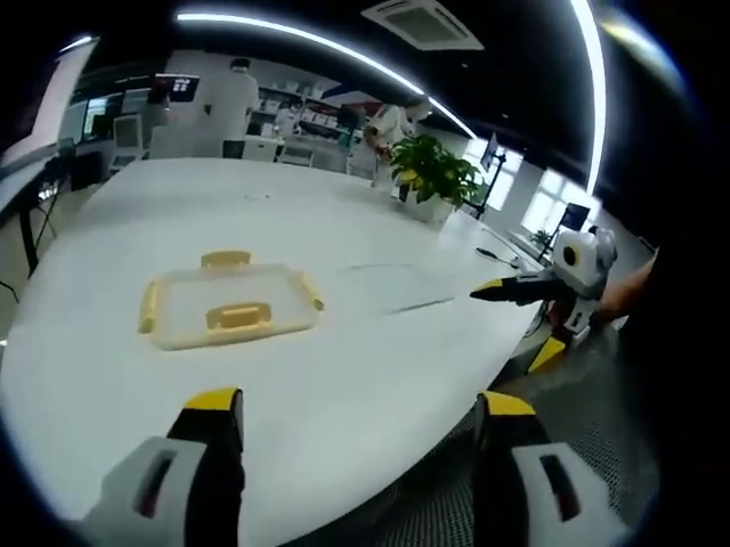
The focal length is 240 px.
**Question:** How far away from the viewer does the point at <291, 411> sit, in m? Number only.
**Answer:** 0.162

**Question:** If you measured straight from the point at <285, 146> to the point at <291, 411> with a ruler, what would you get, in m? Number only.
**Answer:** 3.149

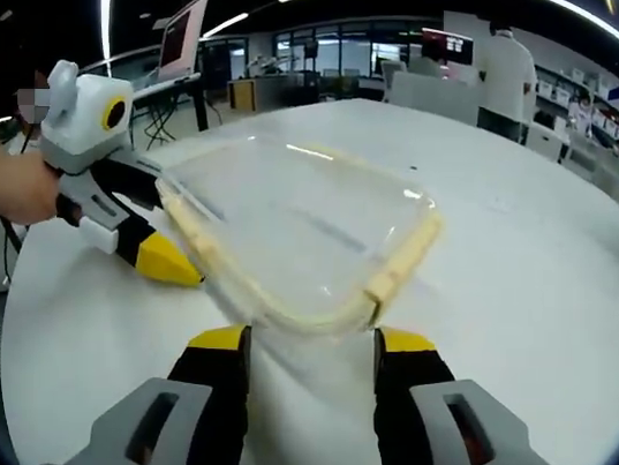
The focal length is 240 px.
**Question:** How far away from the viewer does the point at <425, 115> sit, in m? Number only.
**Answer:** 0.690

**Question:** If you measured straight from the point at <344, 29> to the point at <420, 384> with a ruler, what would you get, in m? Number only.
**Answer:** 6.071

